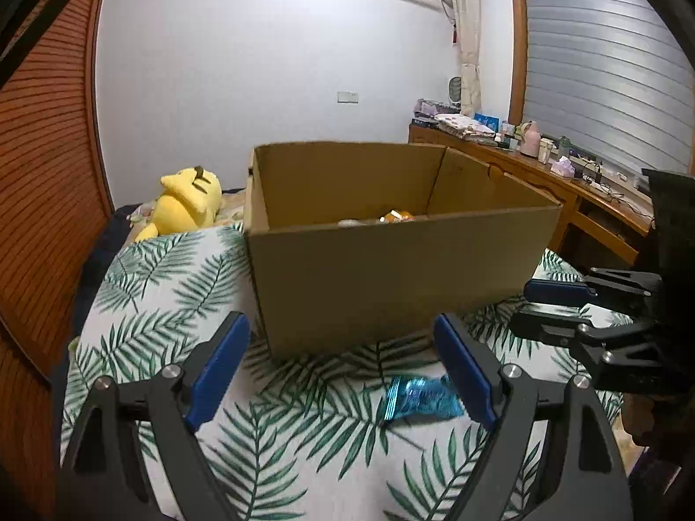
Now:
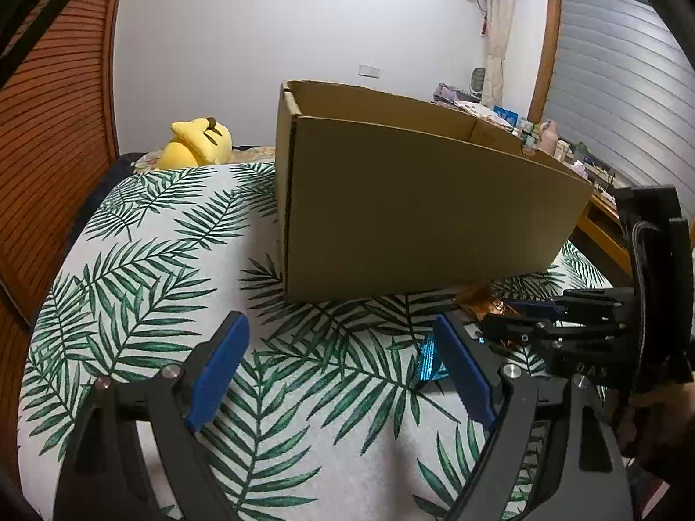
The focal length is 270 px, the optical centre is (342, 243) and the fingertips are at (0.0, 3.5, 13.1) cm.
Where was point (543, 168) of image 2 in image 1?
[503, 214]
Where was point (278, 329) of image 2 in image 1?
[267, 384]
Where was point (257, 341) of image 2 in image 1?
[252, 395]
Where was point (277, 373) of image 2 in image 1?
[269, 419]
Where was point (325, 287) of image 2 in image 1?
[304, 342]
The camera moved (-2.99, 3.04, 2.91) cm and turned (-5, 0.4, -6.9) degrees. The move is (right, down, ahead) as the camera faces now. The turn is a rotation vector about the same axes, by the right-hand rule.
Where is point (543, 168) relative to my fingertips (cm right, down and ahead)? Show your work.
Match in image 1: (503, 214)
Lens distortion: too large to triangulate
Estimated depth ≈ 14.9 cm
Right of the camera ≈ 14.5 cm
Down from the camera ≈ -5.4 cm
Offset = (right, down, depth) - fingertips = (14.5, -5.4, 14.9) - (0.0, 3.5, 13.1) = (14.5, -8.9, 1.8) cm
Between the fingers? no
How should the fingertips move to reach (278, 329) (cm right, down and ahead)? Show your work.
Match in image 1: (267, 384)
Lens distortion: too large to triangulate
Estimated depth ≈ 16.0 cm
Right of the camera ≈ -4.1 cm
Down from the camera ≈ 5.5 cm
Offset = (right, down, depth) - fingertips = (-4.1, 5.5, 16.0) - (0.0, 3.5, 13.1) = (-4.1, 2.0, 2.9) cm
Between the fingers? no
